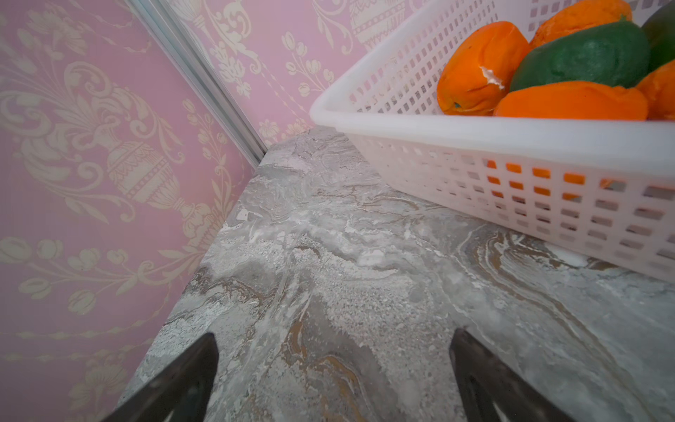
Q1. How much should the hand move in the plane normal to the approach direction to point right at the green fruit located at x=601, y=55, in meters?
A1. 0.166 m to the right, then 0.101 m up.

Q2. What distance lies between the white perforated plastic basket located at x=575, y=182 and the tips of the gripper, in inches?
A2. 4.5 in.

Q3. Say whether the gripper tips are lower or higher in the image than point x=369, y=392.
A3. Higher.

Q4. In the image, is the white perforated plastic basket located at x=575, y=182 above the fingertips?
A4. Yes.

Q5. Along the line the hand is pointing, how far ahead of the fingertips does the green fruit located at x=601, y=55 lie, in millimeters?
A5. 109 mm.

